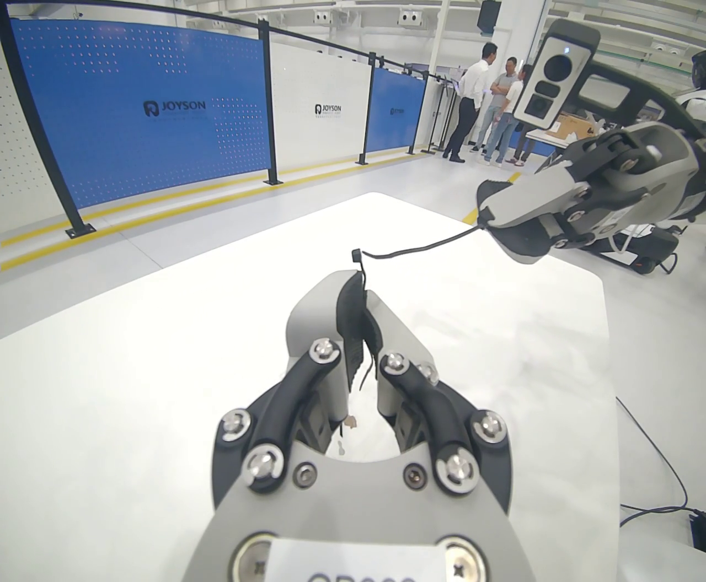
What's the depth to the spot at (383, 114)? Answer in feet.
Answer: Around 10.9ft.
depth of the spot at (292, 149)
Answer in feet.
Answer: 8.2ft from the camera.
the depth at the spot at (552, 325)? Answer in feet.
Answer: 1.3ft.
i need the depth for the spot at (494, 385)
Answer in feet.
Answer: Approximately 1.0ft.
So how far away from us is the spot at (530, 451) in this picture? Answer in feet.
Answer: It's about 0.8ft away.
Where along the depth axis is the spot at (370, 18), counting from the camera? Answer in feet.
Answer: Estimated at 14.2ft.
